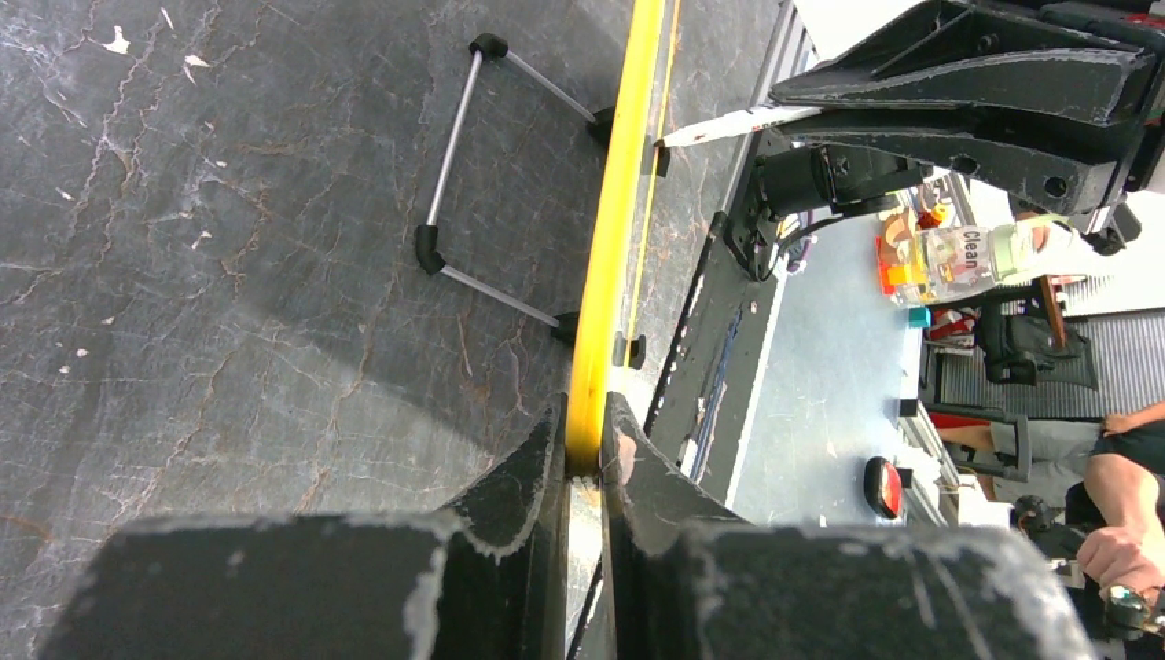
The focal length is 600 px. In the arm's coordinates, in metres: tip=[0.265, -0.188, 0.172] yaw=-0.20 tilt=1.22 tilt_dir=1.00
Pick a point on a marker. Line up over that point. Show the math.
Marker: at (742, 123)
Spot straight below the gripper: (325, 424)
Gap right in the picture: about 0.111 m
Gap up in the picture: about 0.128 m
Picture right, in the arm's axes = (cos(yaw), sin(yaw)) = (cos(-0.20), sin(-0.20)) = (0.980, -0.199)
Picture up, in the arm's axes = (-sin(yaw), cos(yaw)) = (0.199, 0.980)
Move = gap right * picture right + gap up * picture up = 0.111 * (0.980, -0.199) + 0.128 * (0.199, 0.980) = (0.134, 0.103) m
Goal = tip + move = (0.265, -0.188) + (0.134, 0.103) = (0.399, -0.085) m
Distance to move = sqrt(0.134^2 + 0.103^2) = 0.169 m
Already lined up (within 0.02 m)? 0.169 >= 0.02, so no
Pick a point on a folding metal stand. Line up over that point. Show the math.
Folding metal stand: at (487, 47)
Spot straight below the gripper: (325, 424)
Gap right in the picture: about 0.075 m
Gap up in the picture: about 0.223 m
Picture right, in the arm's axes = (cos(yaw), sin(yaw)) = (cos(-0.20), sin(-0.20)) = (0.980, -0.199)
Picture up, in the arm's axes = (-sin(yaw), cos(yaw)) = (0.199, 0.980)
Move = gap right * picture right + gap up * picture up = 0.075 * (0.980, -0.199) + 0.223 * (0.199, 0.980) = (0.118, 0.204) m
Goal = tip + move = (0.265, -0.188) + (0.118, 0.204) = (0.383, 0.016) m
Distance to move = sqrt(0.118^2 + 0.204^2) = 0.236 m
Already lined up (within 0.02 m)? 0.236 >= 0.02, so no
